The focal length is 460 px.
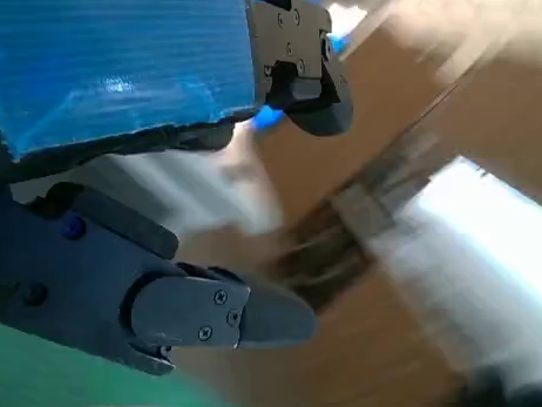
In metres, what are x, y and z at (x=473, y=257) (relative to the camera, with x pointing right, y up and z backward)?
(0.996, -0.266, -2.277)

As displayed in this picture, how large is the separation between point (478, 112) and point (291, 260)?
5.160 feet

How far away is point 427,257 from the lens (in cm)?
246.5

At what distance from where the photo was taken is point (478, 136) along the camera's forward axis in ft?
9.008

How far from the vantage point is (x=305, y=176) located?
376.7cm

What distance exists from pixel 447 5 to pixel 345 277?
2.521 metres

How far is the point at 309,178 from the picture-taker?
3758mm

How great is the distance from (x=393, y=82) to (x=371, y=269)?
178.4 cm

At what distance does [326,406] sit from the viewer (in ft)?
7.234

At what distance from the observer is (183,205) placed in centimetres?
124.6

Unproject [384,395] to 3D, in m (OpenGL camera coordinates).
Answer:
(0.501, -0.852, -2.045)

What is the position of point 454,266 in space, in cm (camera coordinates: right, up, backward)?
(91.6, -31.6, -231.0)

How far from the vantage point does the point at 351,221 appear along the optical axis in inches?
123.63

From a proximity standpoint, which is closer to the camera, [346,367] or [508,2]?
[346,367]

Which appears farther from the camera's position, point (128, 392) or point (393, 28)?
point (393, 28)

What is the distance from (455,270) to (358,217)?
3.009 feet

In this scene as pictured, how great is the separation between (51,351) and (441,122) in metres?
3.088

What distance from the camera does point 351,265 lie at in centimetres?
282.5

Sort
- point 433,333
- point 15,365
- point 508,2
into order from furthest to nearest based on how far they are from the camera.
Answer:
1. point 508,2
2. point 433,333
3. point 15,365

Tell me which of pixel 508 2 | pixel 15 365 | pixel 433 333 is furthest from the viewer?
pixel 508 2

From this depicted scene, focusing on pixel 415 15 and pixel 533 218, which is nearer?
pixel 533 218

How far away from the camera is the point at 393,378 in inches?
82.01

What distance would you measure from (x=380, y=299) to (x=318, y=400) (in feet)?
2.001
